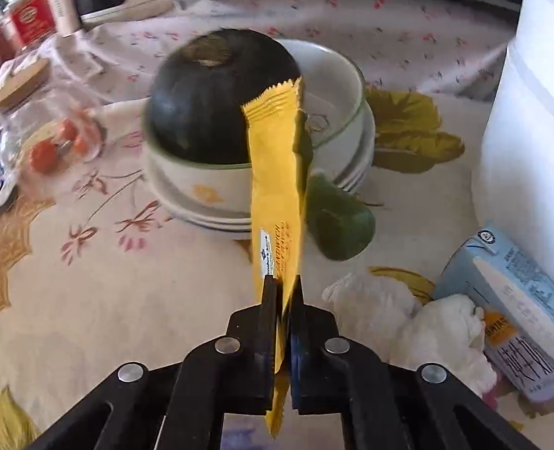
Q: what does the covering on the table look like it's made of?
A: it looks like fabric with a printed pattern.
Q: is the yellow snack wrapper at (x=277, y=193) closer than 27 cm to the camera
A: yes
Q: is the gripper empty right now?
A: no, it's holding a thin yellow packet.
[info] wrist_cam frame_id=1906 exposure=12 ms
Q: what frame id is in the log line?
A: 1906
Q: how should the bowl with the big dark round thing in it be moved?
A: keep it level and go slowly
